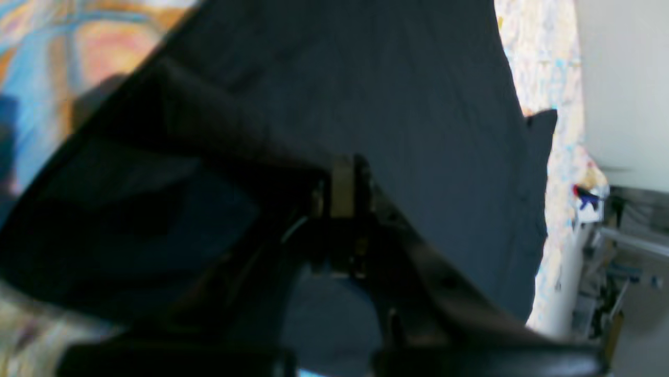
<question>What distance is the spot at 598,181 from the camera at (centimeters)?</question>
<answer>89.5 cm.</answer>
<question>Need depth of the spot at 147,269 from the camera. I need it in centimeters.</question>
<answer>11.4 cm.</answer>
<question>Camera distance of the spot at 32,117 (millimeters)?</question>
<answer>97 mm.</answer>
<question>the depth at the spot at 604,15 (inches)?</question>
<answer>22.8 in.</answer>
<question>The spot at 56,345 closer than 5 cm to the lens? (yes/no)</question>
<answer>No.</answer>
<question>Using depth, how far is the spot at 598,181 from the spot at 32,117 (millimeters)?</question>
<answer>1226 mm.</answer>
